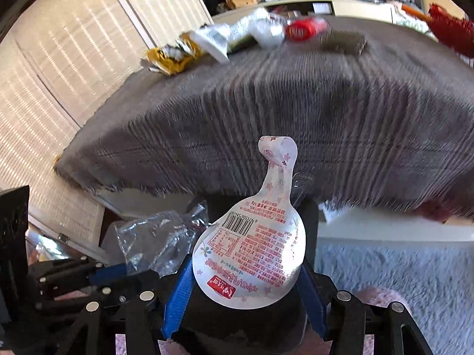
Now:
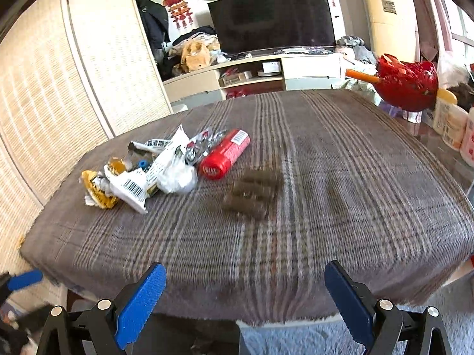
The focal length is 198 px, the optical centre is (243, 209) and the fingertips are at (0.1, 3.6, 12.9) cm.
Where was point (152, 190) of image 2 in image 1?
[234, 47]
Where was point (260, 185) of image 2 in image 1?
[353, 36]
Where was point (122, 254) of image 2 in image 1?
[200, 85]
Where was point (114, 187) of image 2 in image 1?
[195, 35]
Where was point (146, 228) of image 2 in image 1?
[229, 66]
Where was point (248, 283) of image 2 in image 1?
[363, 83]
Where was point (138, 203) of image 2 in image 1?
[221, 51]
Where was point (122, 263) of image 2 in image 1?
[200, 89]
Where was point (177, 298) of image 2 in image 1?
[265, 128]
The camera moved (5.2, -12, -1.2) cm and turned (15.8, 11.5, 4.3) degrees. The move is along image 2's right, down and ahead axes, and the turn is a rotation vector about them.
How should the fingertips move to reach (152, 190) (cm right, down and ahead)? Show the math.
Match in image 1: (234, 47)
Lens distortion: too large to triangulate
Depth ~ 23.5 cm
Right of the camera ~ -11.7 cm
Down from the camera ~ -2.4 cm
From the fingertips = (right, down, depth) - fingertips = (-11.7, -2.4, 23.5) - (0.1, 3.6, 12.9) = (-11.8, -6.0, 10.6) cm
Would closing now pinch that exact spot? no
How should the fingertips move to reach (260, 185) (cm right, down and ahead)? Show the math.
Match in image 1: (353, 36)
Lens distortion: too large to triangulate
Depth ~ 20.0 cm
Right of the camera = (x - centre x) * depth / focal length = (260 - 243) * 20.0 / 198 = 1.7 cm
Down from the camera = (y - centre y) * depth / focal length = (185 - 209) * 20.0 / 198 = -2.4 cm
From the fingertips = (right, down, depth) - fingertips = (1.7, -2.4, 20.0) - (0.1, 3.6, 12.9) = (1.6, -6.0, 7.1) cm
Would closing now pinch that exact spot? no
